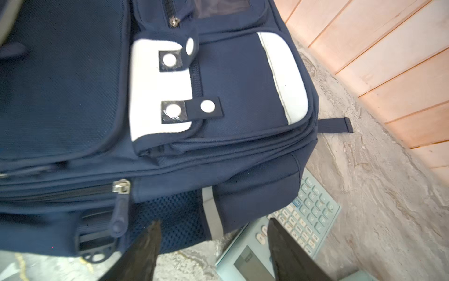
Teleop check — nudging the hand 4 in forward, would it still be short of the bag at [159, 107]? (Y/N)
N

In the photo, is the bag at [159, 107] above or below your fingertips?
above

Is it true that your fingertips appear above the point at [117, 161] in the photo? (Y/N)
N

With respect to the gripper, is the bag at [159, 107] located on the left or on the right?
left

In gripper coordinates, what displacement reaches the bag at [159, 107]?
left by 1.8 in / up by 1.8 in / forward by 3.0 in

